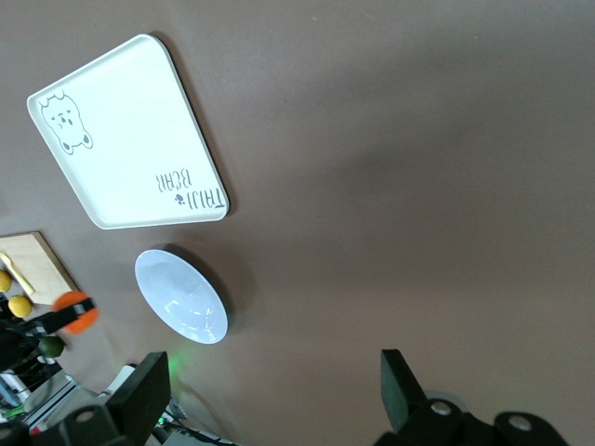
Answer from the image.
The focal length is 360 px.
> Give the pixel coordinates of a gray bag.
not found
